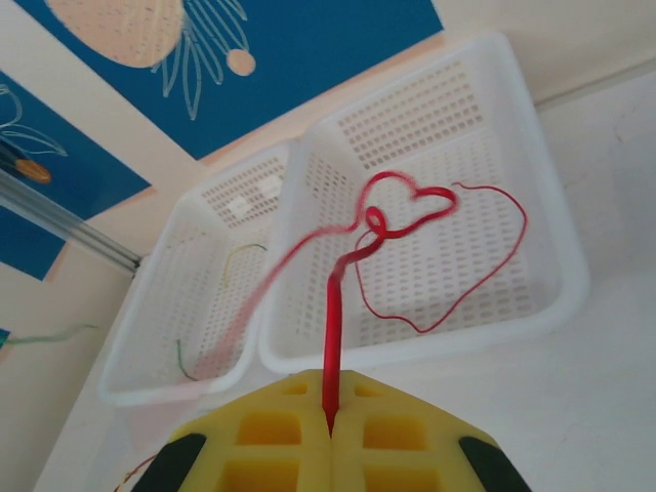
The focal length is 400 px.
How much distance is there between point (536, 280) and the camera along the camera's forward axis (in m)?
0.35

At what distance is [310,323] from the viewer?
0.41 m

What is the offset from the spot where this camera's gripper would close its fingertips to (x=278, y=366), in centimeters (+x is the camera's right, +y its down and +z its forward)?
(-4.1, 6.7, 24.3)

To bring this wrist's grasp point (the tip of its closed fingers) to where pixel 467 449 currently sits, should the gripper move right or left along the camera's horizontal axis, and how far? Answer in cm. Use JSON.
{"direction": "right", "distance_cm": 2.0}

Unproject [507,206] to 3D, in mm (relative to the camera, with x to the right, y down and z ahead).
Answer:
(184, -40, 406)

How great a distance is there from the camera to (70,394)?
0.78 meters

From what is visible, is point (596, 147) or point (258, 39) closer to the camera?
point (596, 147)

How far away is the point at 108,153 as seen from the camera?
0.67m

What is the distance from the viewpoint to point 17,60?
54.2cm

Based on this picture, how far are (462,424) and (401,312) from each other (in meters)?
0.35

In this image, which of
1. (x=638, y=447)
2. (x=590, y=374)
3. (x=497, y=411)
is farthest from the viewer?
(x=497, y=411)

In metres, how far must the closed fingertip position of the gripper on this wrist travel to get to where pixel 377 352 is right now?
0.20

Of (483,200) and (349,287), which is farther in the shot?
(349,287)

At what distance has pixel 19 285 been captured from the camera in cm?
75.8

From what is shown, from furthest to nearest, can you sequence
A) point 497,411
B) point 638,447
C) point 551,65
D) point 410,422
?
point 551,65 → point 497,411 → point 638,447 → point 410,422

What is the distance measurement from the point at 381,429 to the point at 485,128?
1.566 ft

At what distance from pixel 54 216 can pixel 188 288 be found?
1.389ft

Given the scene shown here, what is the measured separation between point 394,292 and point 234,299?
0.27m

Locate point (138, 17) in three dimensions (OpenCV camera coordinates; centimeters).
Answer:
(-22.1, -26.9, 47.0)

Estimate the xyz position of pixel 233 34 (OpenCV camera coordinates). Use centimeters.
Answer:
(-10.9, -24.9, 47.1)

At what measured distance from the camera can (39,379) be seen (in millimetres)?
746

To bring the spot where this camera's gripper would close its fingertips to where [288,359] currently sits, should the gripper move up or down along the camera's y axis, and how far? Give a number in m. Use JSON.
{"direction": "down", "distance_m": 0.060}

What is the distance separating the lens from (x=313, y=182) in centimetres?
50.0

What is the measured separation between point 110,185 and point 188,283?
279 millimetres

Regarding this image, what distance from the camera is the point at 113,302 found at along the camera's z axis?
0.90 meters

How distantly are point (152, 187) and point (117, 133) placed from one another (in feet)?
0.40

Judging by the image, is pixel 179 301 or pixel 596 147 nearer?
pixel 596 147
